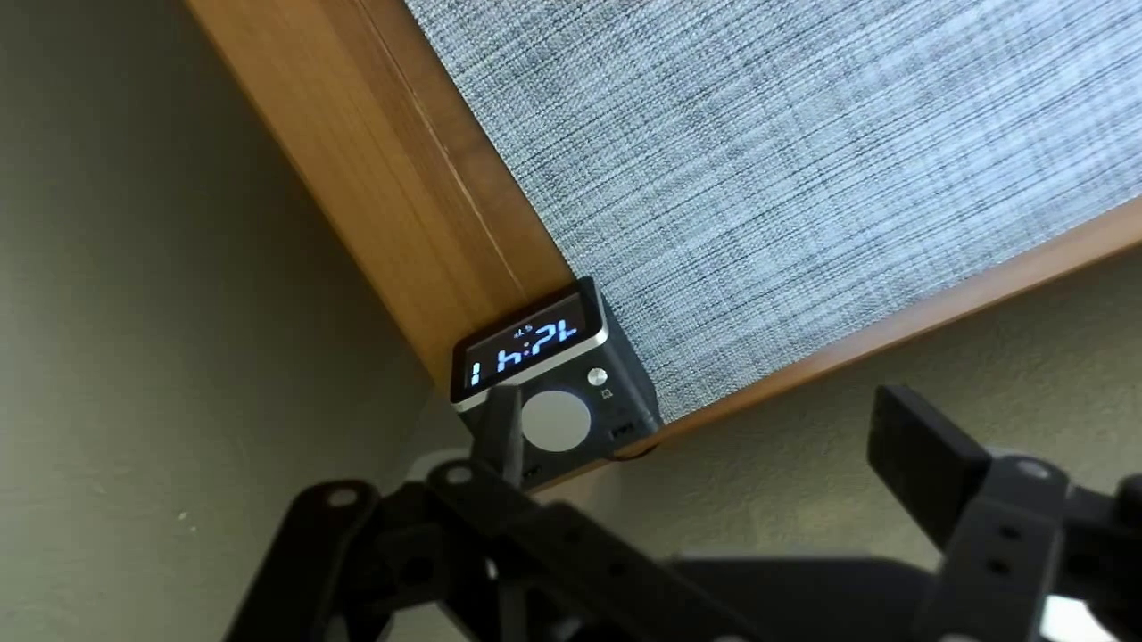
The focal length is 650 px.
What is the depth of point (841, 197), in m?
0.379
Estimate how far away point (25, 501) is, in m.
0.406
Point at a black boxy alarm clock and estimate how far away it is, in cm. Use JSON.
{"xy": [557, 350], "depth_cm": 35.7}
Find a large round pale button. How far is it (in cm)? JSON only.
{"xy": [557, 413], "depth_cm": 36.0}
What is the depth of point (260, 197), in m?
0.716
